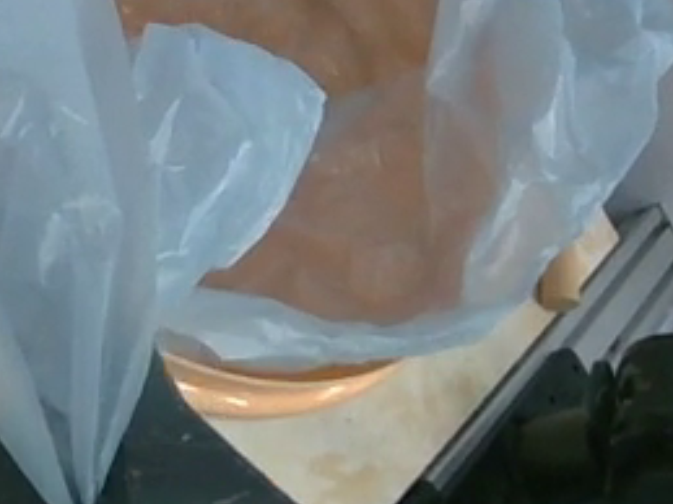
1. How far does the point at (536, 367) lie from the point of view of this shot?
approx. 77.5 centimeters
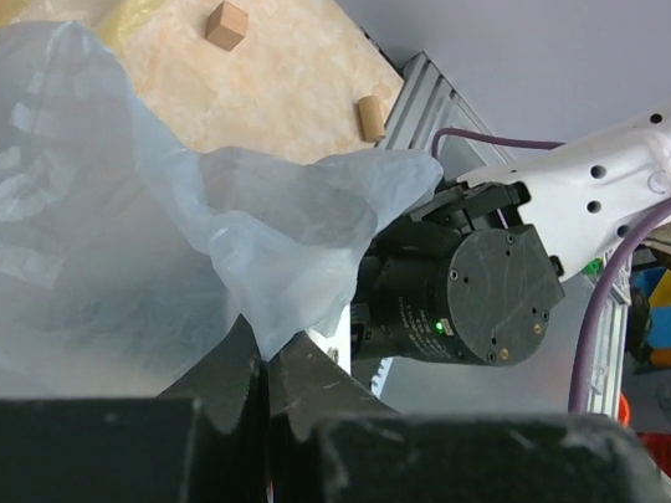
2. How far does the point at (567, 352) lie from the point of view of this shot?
approx. 84.5 centimeters
